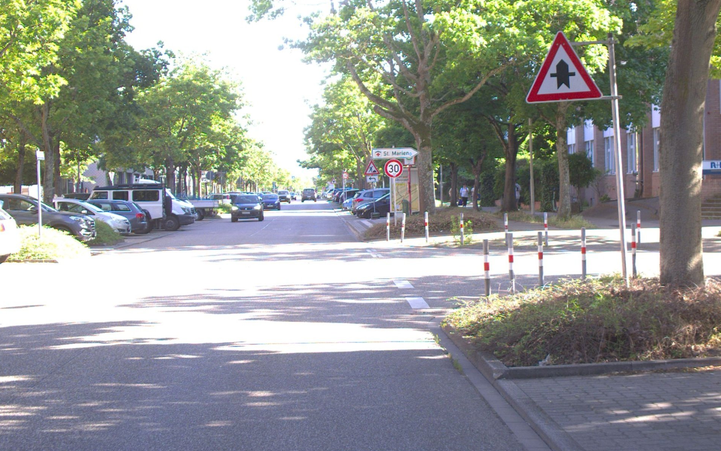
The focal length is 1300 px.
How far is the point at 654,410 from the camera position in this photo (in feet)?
29.0

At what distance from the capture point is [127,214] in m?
48.0

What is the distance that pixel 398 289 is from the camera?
1993 cm

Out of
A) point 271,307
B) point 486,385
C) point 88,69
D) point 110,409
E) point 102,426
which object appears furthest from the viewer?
point 88,69

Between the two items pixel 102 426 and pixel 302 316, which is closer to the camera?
pixel 102 426

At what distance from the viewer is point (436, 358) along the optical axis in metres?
12.1

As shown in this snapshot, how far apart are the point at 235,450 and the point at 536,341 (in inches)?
158

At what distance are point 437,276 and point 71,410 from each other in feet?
43.6

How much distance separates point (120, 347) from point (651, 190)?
54848 millimetres

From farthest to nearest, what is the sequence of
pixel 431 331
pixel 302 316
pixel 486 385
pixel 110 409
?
pixel 302 316 > pixel 431 331 > pixel 486 385 > pixel 110 409

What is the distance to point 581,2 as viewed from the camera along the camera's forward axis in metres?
37.2

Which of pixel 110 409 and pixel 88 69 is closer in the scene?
pixel 110 409

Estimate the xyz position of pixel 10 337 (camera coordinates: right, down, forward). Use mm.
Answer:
(-3930, 1242, 14572)

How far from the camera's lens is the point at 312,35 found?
45.6 m

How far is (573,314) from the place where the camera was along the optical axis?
11.5m

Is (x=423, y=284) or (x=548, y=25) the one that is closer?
(x=423, y=284)

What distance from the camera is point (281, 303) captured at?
706 inches

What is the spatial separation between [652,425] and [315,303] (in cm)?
982

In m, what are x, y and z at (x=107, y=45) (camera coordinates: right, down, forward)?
(-8.20, -5.79, 42.16)

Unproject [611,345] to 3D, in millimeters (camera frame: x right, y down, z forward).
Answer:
(2130, 1009, 11008)

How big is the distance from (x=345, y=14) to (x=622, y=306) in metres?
34.1

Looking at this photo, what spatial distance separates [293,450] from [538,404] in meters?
2.21

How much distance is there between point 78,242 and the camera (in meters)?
33.2
